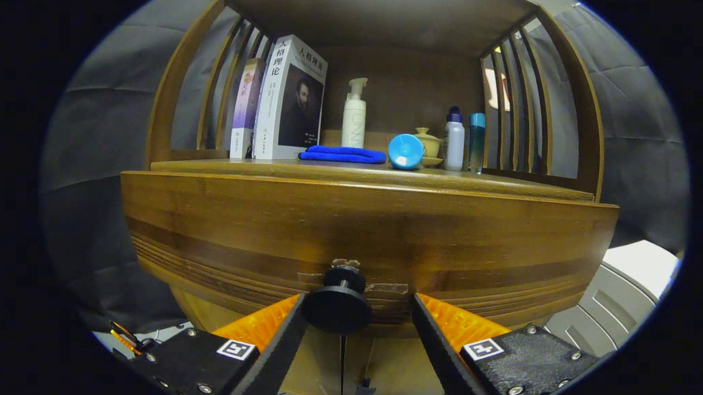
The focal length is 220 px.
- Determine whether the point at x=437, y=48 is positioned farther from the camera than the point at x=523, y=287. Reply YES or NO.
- YES.
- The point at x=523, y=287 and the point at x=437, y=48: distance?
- 23.9 inches.
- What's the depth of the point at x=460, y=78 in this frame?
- 17.6 inches.
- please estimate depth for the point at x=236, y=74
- 12.9 inches.
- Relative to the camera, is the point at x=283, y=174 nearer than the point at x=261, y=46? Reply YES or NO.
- YES.
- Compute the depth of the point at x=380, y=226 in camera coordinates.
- 5.6 inches.
